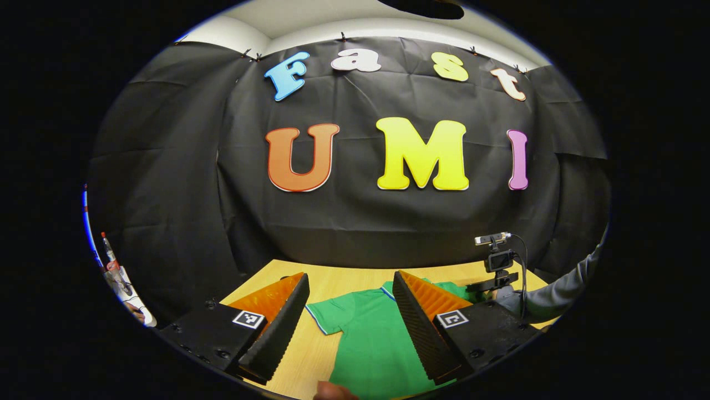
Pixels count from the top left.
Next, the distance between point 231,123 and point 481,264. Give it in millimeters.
About 1266 mm apart.
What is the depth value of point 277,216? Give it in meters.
It's about 0.655 m away.
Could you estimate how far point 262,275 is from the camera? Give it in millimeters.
Its depth is about 521 mm.
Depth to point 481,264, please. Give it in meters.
The depth is 0.517 m.
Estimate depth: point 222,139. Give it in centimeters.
60.2 cm.
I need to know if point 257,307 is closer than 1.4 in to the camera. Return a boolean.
False
